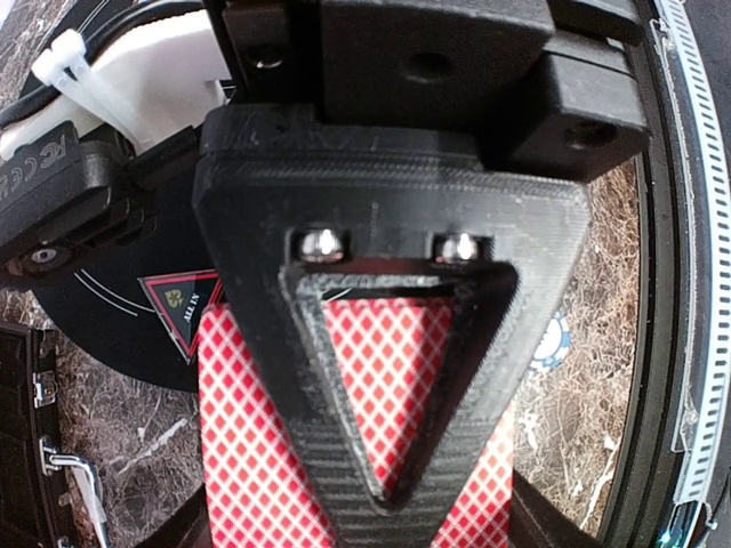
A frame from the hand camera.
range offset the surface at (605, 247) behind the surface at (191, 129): 167 millimeters
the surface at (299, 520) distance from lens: 67 millimeters
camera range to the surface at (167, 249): 250 millimeters
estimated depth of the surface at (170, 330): 241 millimeters
